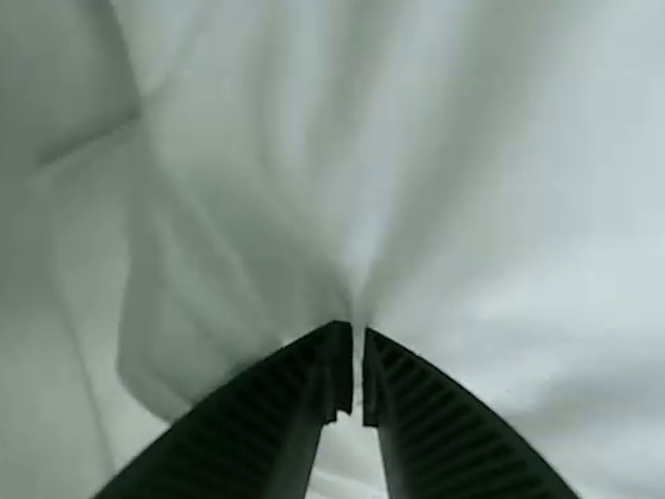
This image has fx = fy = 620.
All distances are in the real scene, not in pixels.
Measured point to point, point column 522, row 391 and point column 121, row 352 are 88 millimeters apart.
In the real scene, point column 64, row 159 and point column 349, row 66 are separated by 57 millimeters, point to point.
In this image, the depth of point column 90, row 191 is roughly 126 millimeters.
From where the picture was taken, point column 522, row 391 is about 137 millimeters away.
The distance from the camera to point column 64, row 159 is 124 millimeters.
